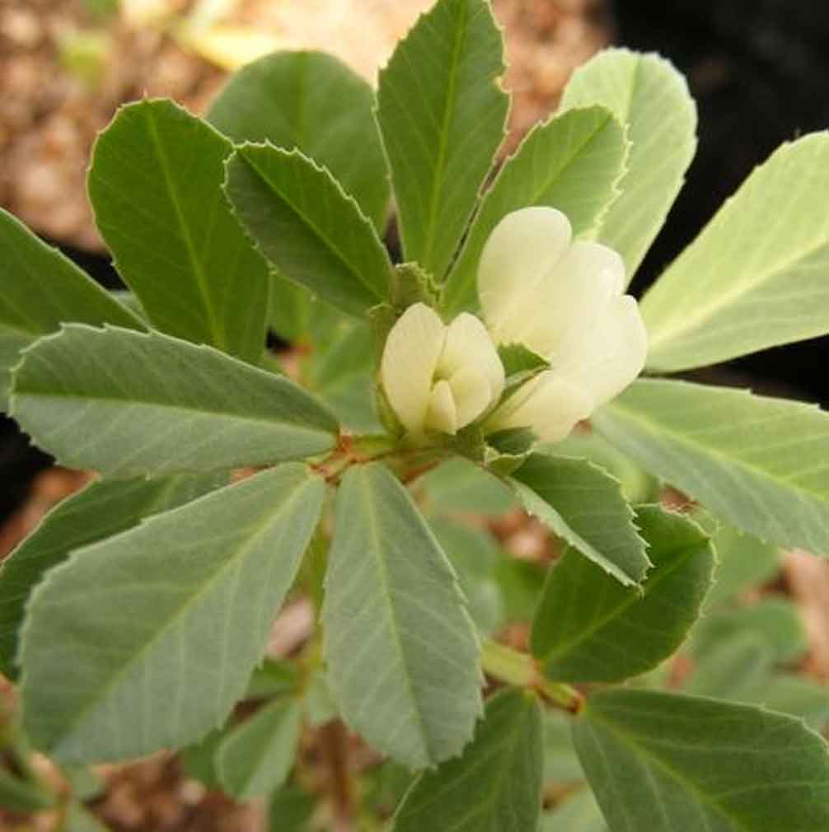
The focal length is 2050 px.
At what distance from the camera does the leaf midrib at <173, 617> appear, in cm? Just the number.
13.6
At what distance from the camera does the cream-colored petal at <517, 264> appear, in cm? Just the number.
14.7
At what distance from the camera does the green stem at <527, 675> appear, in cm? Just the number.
16.9
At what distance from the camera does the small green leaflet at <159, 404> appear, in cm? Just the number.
14.2
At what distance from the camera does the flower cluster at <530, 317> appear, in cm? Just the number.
14.7
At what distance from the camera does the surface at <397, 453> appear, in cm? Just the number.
15.3
